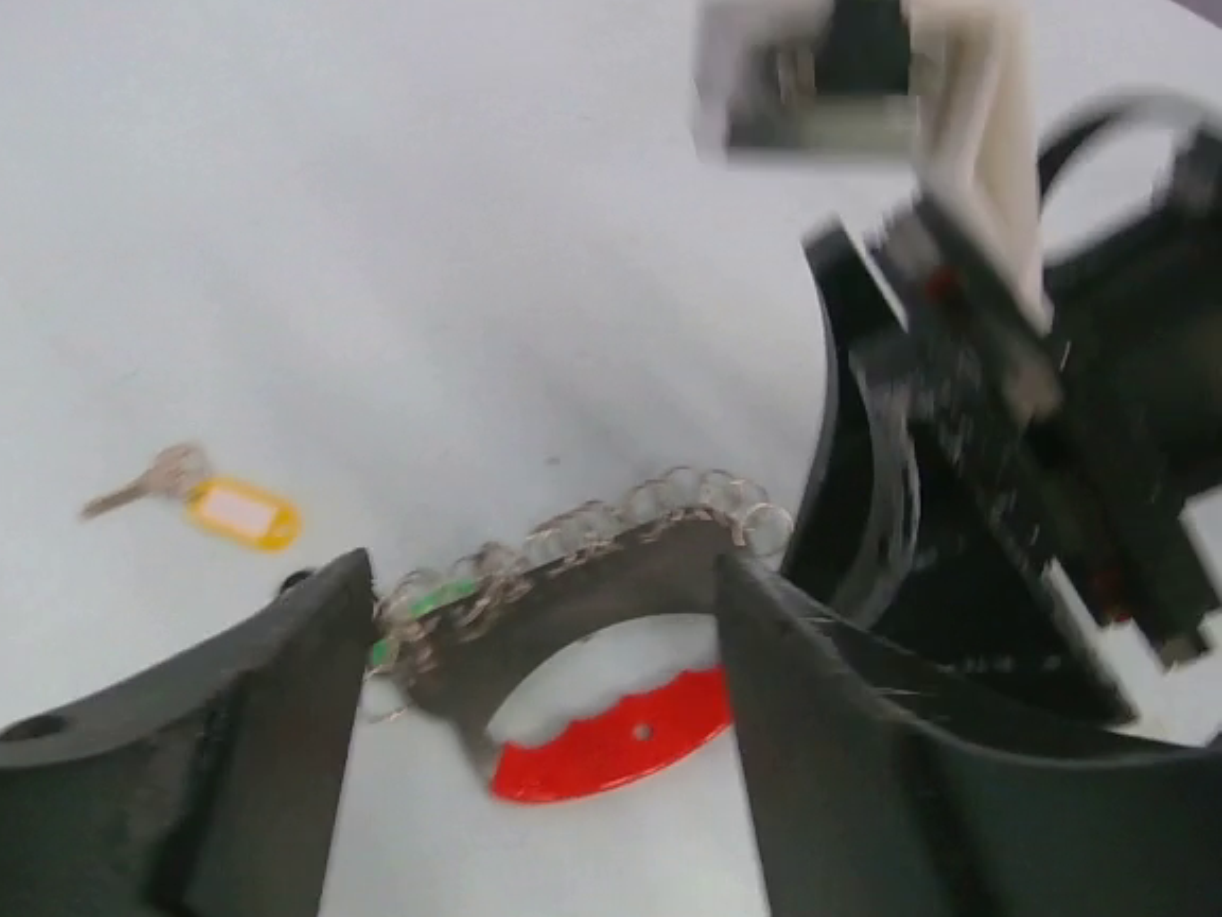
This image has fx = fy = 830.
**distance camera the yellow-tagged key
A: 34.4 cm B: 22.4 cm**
A

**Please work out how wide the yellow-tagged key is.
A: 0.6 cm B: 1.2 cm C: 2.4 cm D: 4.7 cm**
C

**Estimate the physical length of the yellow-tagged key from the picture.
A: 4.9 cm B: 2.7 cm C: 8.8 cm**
A

